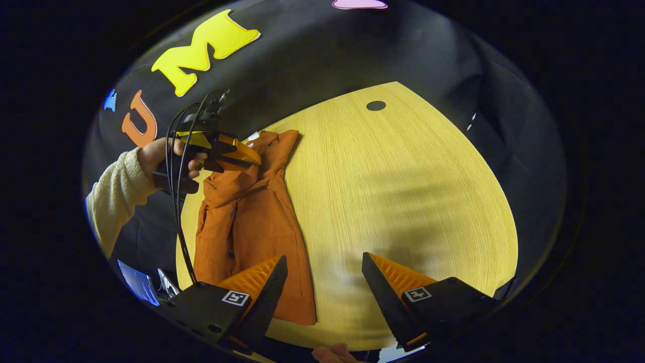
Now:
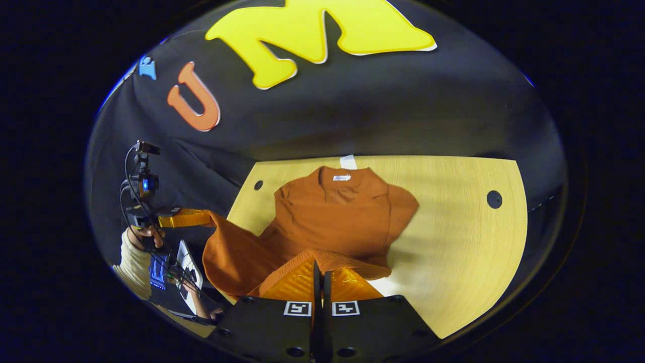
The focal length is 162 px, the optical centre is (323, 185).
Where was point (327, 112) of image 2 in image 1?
[218, 97]
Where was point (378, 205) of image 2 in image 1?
[272, 148]
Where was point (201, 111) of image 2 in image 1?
[145, 129]
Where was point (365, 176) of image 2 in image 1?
[263, 134]
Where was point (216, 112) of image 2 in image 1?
[154, 127]
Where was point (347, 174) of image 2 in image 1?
[252, 142]
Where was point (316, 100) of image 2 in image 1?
[209, 91]
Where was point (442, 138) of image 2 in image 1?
[306, 85]
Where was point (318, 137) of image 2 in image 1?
[221, 120]
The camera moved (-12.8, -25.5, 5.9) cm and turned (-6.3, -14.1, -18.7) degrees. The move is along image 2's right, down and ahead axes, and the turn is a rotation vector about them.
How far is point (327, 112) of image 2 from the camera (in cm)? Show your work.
Match in image 1: (218, 97)
Lens distortion: too large to triangulate
Estimated depth ≈ 31.7 cm
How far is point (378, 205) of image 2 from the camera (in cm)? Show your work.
Match in image 1: (272, 148)
Lens distortion: too large to triangulate
Estimated depth ≈ 38.7 cm
